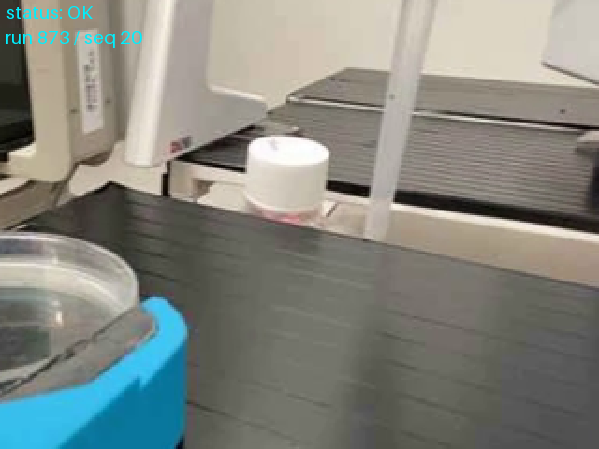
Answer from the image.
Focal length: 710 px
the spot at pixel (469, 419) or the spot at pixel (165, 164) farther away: the spot at pixel (165, 164)
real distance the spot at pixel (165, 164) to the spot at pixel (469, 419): 307 millimetres
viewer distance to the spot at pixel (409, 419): 192 millimetres
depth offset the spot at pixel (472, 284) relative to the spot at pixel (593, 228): -99 millimetres
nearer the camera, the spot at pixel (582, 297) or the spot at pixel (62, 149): the spot at pixel (582, 297)
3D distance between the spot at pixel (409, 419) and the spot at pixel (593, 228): 232 millimetres
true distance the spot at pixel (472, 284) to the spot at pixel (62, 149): 237 millimetres
